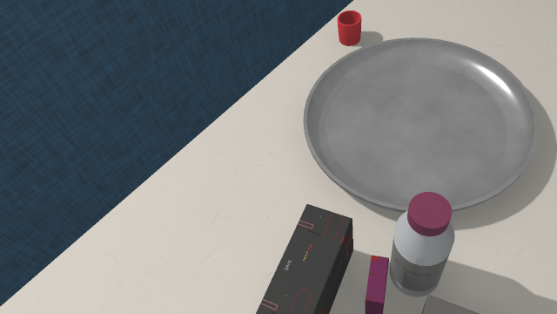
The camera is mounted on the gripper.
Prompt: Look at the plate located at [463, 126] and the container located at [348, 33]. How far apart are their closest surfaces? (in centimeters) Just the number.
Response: 3

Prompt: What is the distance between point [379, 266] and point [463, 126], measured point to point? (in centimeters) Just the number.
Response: 22

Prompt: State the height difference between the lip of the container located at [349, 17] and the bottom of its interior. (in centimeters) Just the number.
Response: 3

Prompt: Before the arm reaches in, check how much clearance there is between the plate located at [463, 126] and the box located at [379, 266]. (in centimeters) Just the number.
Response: 7

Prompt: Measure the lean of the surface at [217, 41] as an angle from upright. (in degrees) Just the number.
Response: 0

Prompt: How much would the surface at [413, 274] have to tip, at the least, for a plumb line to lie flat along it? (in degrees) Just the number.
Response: 0

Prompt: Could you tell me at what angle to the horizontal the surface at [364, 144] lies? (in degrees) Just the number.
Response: 0

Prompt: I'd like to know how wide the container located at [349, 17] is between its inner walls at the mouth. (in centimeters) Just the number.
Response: 3

